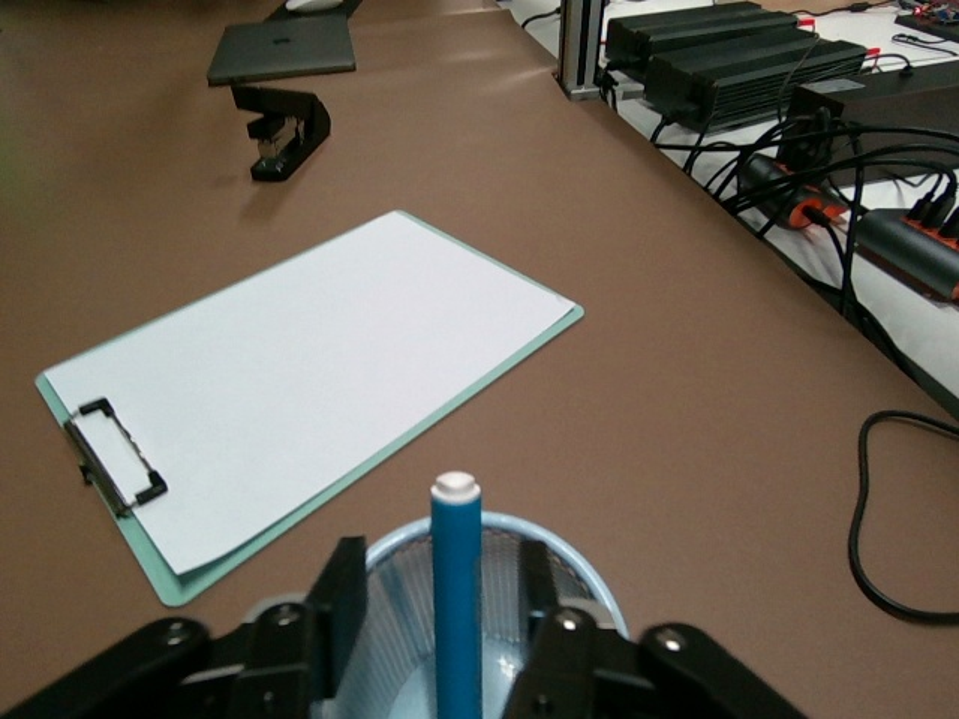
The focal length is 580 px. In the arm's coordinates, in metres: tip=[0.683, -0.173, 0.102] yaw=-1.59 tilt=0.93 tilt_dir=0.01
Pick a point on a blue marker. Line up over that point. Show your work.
Blue marker: pixel (457, 525)
Where the gripper would land: (446, 585)
Error right in the picture ≈ 0.004 m
Error up in the picture ≈ 0.011 m
Picture right, in the arm's axes = (cos(yaw), sin(yaw)) = (cos(-1.59), sin(-1.59)) = (-0.019, -1.000)
Picture up, in the arm's axes = (-sin(yaw), cos(yaw)) = (1.000, -0.019)
Move = error right × picture right + error up × picture up = 0.004 × (-0.019, -1.000) + 0.011 × (1.000, -0.019) = (0.011, -0.004) m
New position = tip + move = (0.683, -0.173) + (0.011, -0.004) = (0.694, -0.177) m
Distance to move = √(0.011² + (-0.004)²) = 0.012 m
Lined up before moving (within 0.02 m)? 0.012 < 0.02, so yes
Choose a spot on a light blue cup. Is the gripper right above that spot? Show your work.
Light blue cup: pixel (391, 673)
Where the gripper would land: (446, 585)
Error right in the picture ≈ -0.022 m
Error up in the picture ≈ -0.007 m
Picture right, in the arm's axes = (cos(yaw), sin(yaw)) = (cos(-1.59), sin(-1.59)) = (-0.019, -1.000)
Picture up, in the arm's axes = (-sin(yaw), cos(yaw)) = (1.000, -0.019)
Move = error right × picture right + error up × picture up = -0.022 × (-0.019, -1.000) + (-0.007) × (1.000, -0.019) = (-0.007, 0.022) m
New position = tip + move = (0.683, -0.173) + (-0.007, 0.022) = (0.676, -0.151) m
Distance to move = √((-0.007)² + 0.022²) = 0.023 m
Lined up (within 0.02 m)? 0.023 ≥ 0.02, so no
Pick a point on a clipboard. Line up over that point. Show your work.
Clipboard: pixel (327, 306)
Where the gripper would land: (446, 585)
Error right in the picture ≈ -0.105 m
Error up in the picture ≈ 0.266 m
Picture right, in the arm's axes = (cos(yaw), sin(yaw)) = (cos(-1.59), sin(-1.59)) = (-0.019, -1.000)
Picture up, in the arm's axes = (-sin(yaw), cos(yaw)) = (1.000, -0.019)
Move = error right × picture right + error up × picture up = -0.105 × (-0.019, -1.000) + 0.266 × (1.000, -0.019) = (0.268, 0.100) m
New position = tip + move = (0.683, -0.173) + (0.268, 0.100) = (0.951, -0.073) m
Distance to move = √(0.268² + 0.100²) = 0.286 m
Lined up before moving (within 0.02 m)? 0.286 ≥ 0.02, so no
